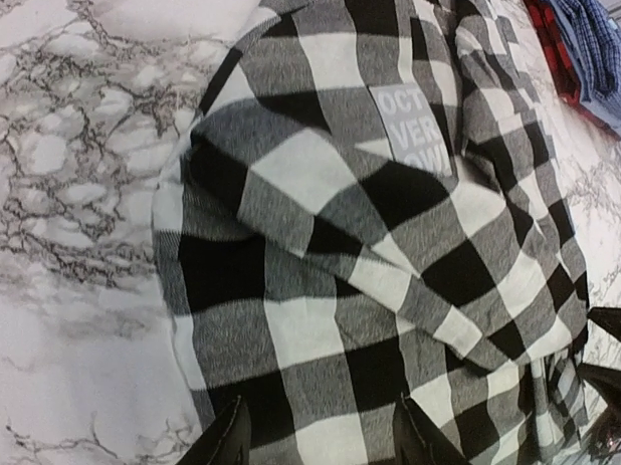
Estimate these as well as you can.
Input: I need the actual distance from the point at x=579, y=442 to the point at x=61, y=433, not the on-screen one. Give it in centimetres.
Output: 44.6cm
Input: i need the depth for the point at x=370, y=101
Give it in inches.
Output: 7.6in
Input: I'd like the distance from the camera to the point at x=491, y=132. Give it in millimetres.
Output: 215mm
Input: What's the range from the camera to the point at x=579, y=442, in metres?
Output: 0.232m
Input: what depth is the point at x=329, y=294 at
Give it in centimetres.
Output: 17.2cm
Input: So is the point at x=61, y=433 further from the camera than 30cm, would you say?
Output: nope
